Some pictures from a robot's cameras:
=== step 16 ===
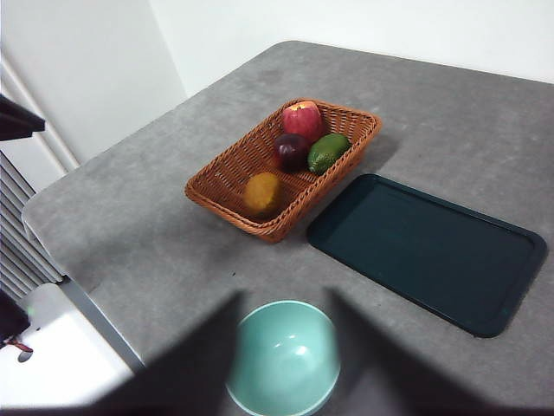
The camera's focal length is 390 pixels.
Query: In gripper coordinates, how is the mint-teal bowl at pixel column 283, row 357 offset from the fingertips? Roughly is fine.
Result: 0 centimeters left / 24 centimeters down / 24 centimeters forward
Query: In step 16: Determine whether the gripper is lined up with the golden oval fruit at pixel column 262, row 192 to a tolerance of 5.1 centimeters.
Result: no
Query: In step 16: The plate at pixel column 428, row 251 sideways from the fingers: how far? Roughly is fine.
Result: 18 centimeters right
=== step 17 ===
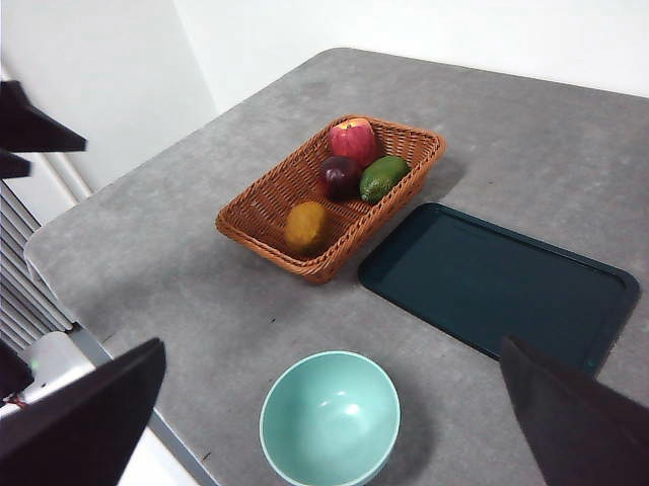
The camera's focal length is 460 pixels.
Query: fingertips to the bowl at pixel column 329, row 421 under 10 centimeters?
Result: no
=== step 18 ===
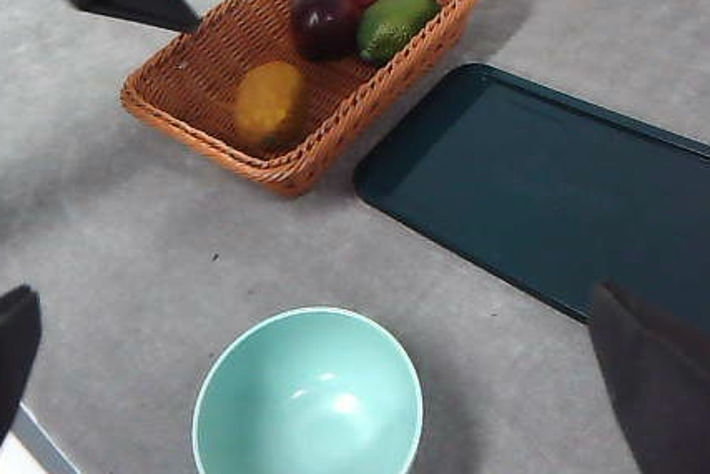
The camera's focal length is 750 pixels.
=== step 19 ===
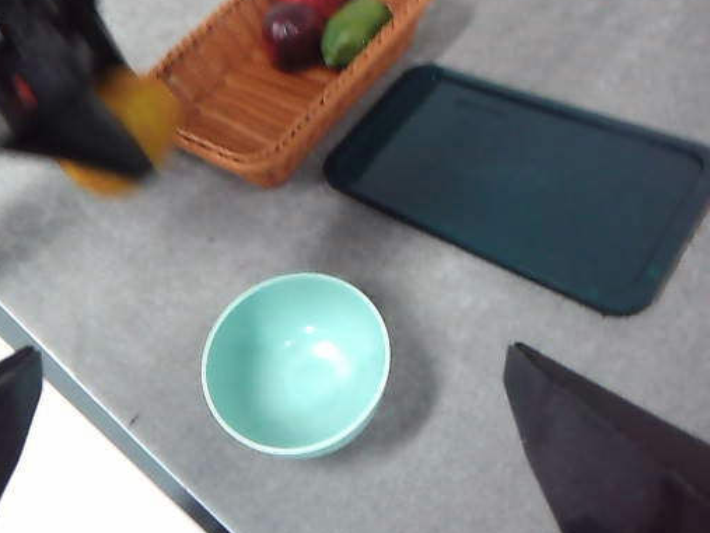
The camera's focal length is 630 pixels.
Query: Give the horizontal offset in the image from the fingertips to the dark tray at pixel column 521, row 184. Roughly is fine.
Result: 19 centimeters right
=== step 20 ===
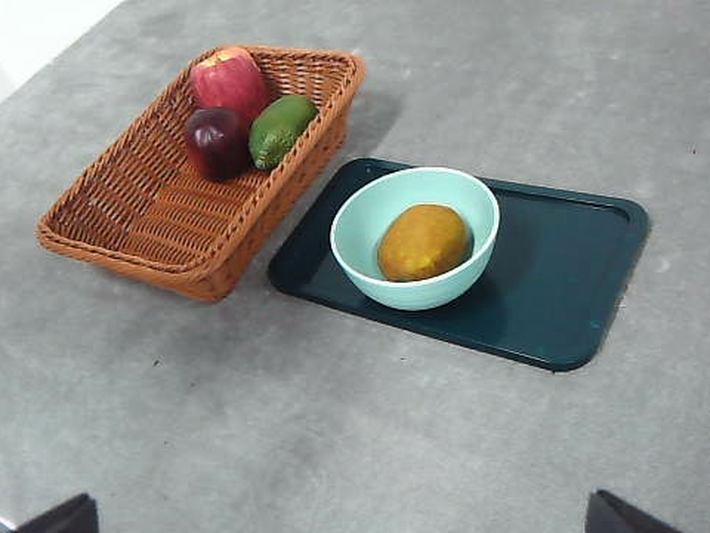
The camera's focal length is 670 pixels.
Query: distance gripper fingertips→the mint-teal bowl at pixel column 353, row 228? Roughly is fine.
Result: 40 centimeters
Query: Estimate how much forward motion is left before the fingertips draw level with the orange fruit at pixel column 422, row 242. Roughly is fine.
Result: 37 centimeters
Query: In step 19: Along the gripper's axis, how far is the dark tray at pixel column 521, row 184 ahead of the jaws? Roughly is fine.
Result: 36 centimeters
